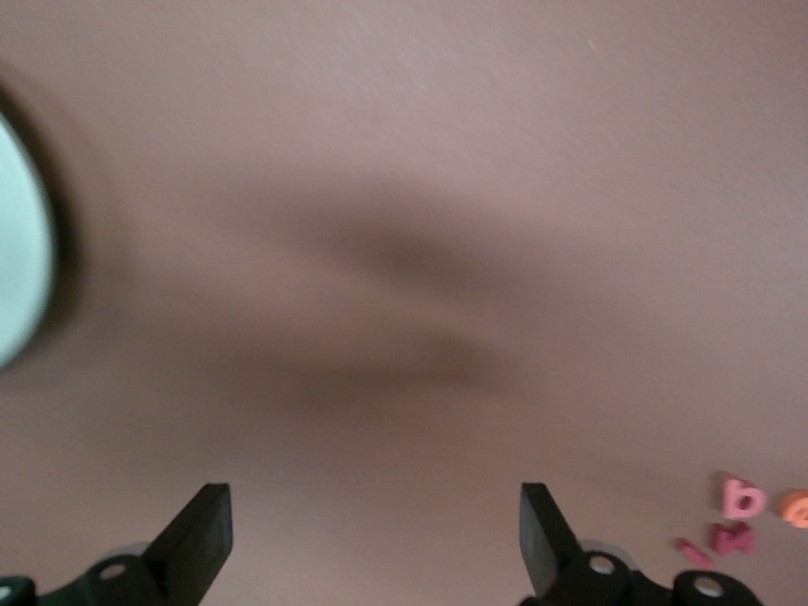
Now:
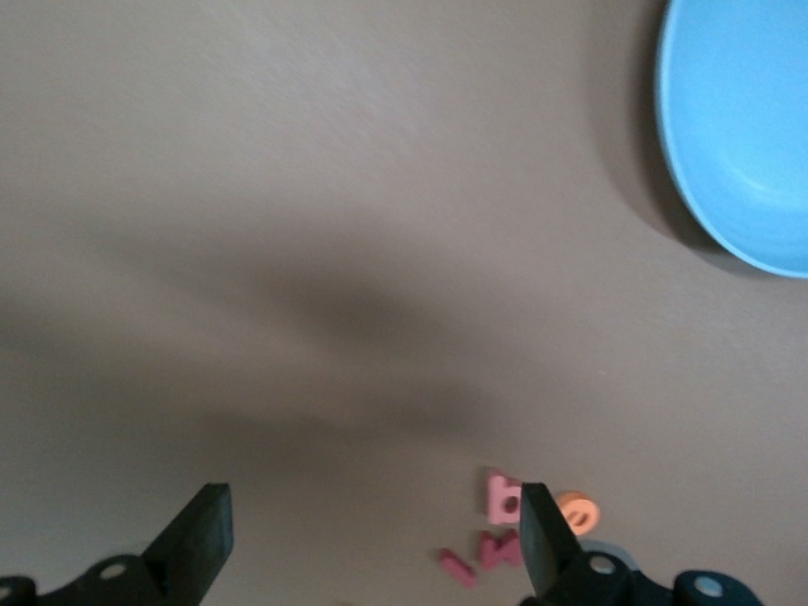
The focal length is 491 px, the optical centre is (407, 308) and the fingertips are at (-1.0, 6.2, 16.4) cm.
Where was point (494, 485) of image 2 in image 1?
[728, 487]
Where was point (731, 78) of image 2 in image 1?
out of view
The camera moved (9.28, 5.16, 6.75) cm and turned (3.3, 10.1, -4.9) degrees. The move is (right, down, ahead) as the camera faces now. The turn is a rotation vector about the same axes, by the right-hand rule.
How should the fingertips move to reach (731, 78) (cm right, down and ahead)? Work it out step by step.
Same point in image 1: out of view, so can't triangulate
Depth ≈ 22.7 cm
Right of the camera ≈ 15.2 cm
Down from the camera ≈ -10.7 cm
Offset = (right, down, depth) − fingertips = (15.2, -10.7, 22.7) − (-1.0, 6.2, 16.4) = (16.2, -16.9, 6.3) cm
Would the fingertips close on that exact spot? no
